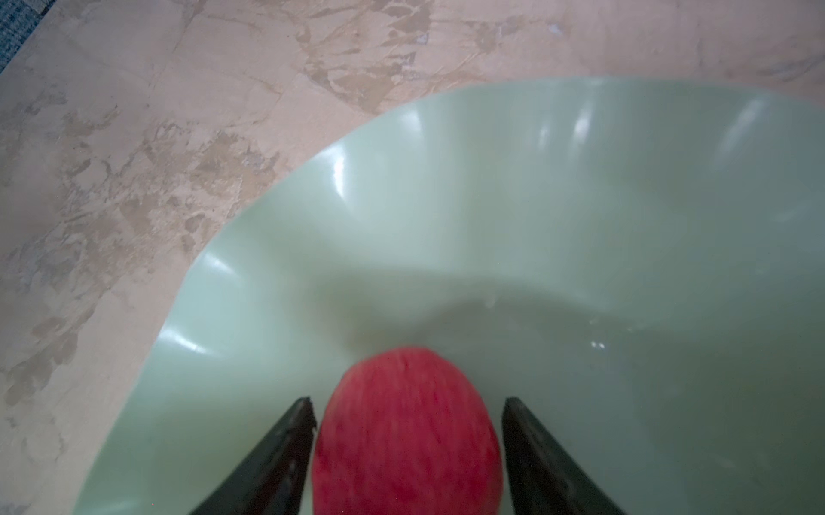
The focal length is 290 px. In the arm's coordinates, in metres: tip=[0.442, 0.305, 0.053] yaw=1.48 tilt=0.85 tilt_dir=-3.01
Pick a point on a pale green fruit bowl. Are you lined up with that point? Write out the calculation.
Pale green fruit bowl: at (580, 233)
Where the gripper would land, going straight down: (404, 419)
Error right in the image ≈ 0.060 m
Error up in the image ≈ 0.054 m
Image right, in the arm's axes = (cos(yaw), sin(yaw)) = (cos(1.48), sin(1.48)) = (0.091, 0.996)
Image up, in the arm's axes = (-sin(yaw), cos(yaw)) = (-0.996, 0.091)
Move = error right × image right + error up × image up = 0.060 × (0.091, 0.996) + 0.054 × (-0.996, 0.091) = (-0.048, 0.065) m
New position = tip + move = (0.442, 0.305) + (-0.048, 0.065) = (0.394, 0.370) m
Distance to move = √((-0.048)² + 0.065²) = 0.081 m
Lined up (within 0.02 m)? 0.081 ≥ 0.02, so no
